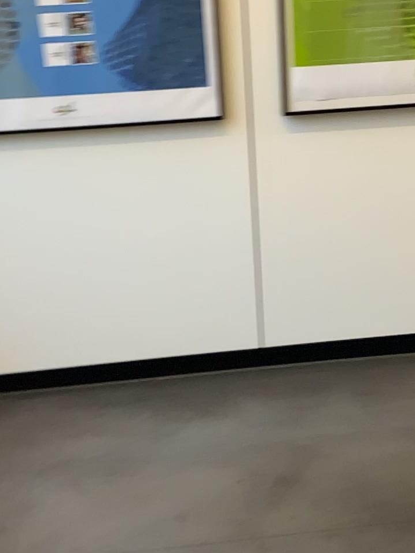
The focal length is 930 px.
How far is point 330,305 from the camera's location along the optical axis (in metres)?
2.95

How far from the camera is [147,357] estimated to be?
118 inches

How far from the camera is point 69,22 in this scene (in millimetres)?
2513

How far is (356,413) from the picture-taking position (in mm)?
2745

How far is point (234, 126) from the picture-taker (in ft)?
8.81

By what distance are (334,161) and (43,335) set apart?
104cm

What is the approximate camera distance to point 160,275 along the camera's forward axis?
288cm

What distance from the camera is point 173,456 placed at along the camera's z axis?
2.63 meters

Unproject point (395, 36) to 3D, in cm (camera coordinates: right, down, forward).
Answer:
(53, -68, 256)

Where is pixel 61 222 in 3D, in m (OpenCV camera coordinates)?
(-0.43, -0.16, 2.79)

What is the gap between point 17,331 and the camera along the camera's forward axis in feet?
9.63

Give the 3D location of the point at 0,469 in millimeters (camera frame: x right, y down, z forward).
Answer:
(-557, 518, 2641)

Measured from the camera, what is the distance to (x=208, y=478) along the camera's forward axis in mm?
2527
